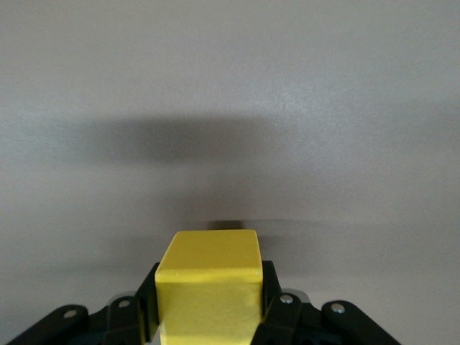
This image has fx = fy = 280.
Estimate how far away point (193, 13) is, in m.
0.17
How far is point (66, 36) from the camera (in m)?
0.17
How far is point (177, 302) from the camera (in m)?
0.12
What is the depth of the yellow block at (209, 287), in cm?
12.8
